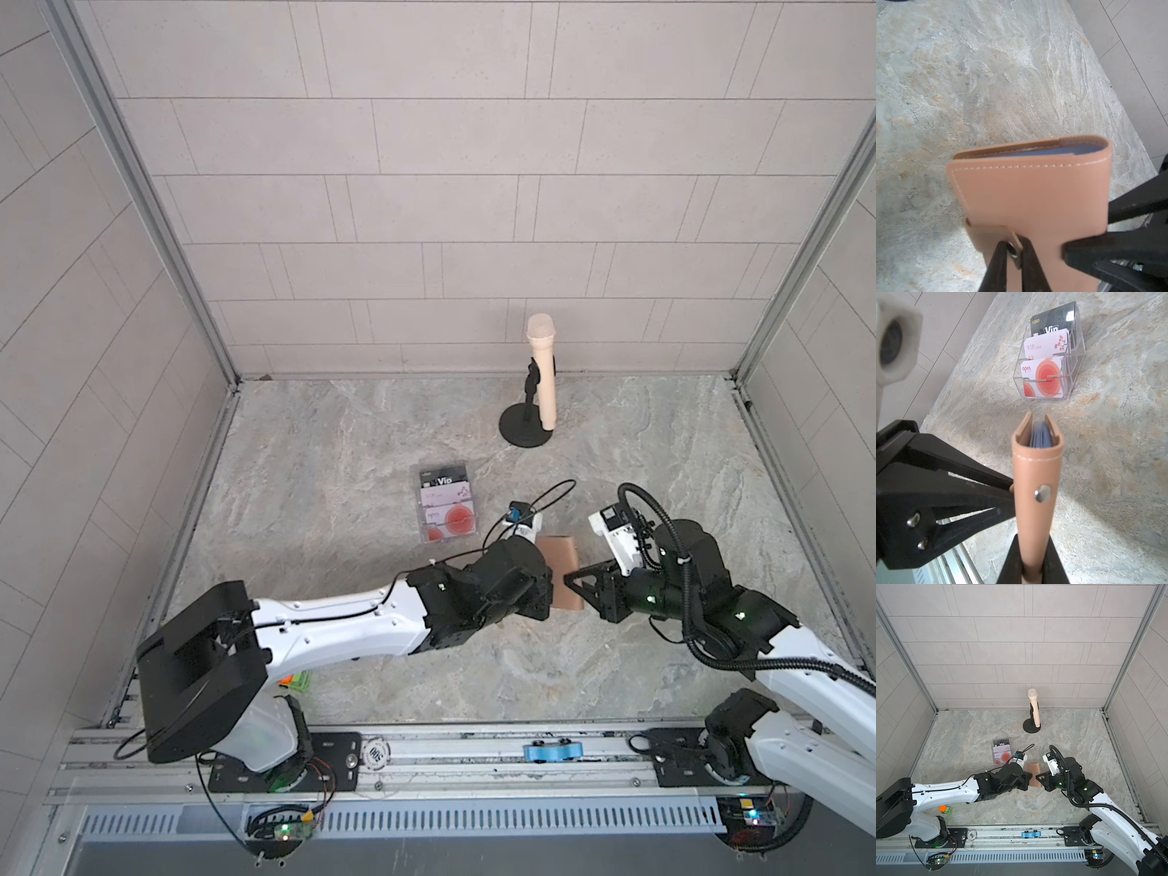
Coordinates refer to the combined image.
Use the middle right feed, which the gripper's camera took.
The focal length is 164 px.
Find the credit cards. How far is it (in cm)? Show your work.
Location: (1045, 346)
Endpoints: (1044, 333), (1050, 357)
Apparent span = sqrt((1050 - 1044)**2 + (357 - 333)**2) = 25 px
Real span ~ 3.9 cm
Depth = focal length * real span / apparent span = 164 * 3.9 / 25 = 25.6 cm
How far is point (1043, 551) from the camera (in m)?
0.07
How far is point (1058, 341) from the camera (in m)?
0.26
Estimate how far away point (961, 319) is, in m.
0.64
